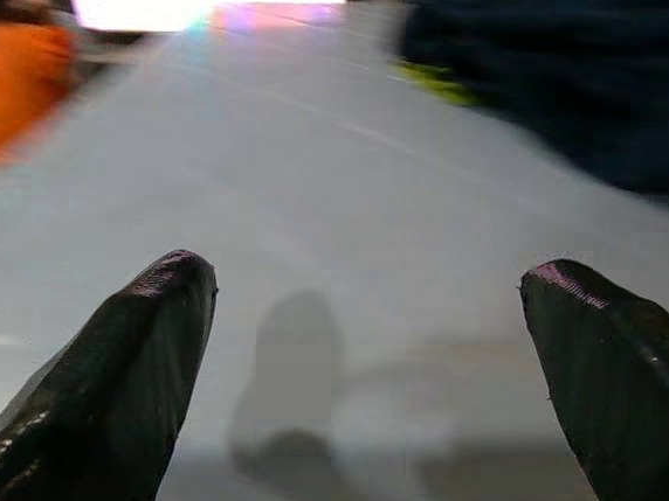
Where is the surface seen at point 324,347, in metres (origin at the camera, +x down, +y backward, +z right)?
(0.029, -0.145, -0.003)

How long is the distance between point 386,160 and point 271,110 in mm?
104

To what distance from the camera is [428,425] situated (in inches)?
5.00

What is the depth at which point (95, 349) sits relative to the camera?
0.065 meters

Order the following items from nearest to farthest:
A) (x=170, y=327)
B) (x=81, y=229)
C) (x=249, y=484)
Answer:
(x=170, y=327) < (x=249, y=484) < (x=81, y=229)

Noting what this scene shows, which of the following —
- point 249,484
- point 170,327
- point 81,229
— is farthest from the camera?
point 81,229

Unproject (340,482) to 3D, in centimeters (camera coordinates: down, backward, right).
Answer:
(5.9, -12.0, 0.2)

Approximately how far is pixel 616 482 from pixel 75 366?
0.082 metres

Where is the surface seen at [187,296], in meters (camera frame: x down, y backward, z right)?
(0.008, -0.085, -0.026)

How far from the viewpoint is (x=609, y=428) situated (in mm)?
76

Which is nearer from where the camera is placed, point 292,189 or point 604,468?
point 604,468

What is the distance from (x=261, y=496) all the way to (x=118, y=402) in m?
0.068

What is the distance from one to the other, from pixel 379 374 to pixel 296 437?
0.030 meters

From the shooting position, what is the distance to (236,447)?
121mm

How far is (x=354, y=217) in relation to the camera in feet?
0.695

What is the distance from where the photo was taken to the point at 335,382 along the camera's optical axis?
0.445 ft

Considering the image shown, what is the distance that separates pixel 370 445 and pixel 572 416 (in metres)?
0.056

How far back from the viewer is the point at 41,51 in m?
1.006

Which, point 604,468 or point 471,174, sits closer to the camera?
point 604,468

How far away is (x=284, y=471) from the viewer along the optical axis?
0.120m

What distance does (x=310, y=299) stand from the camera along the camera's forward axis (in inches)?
6.40

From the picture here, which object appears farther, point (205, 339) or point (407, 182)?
point (407, 182)

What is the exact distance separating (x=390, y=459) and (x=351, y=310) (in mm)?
50
